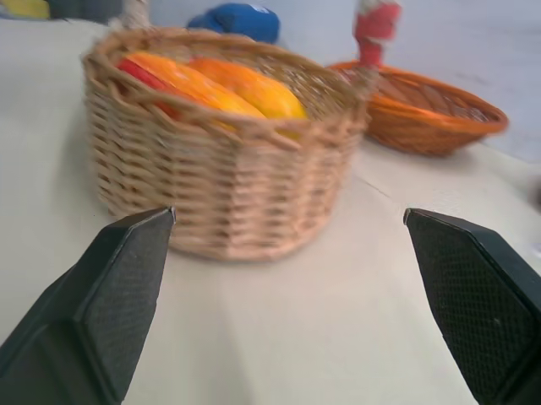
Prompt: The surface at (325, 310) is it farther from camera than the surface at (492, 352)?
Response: Yep.

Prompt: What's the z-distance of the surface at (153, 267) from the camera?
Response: ~3.3 in.

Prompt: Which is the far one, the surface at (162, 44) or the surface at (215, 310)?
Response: The surface at (162, 44).

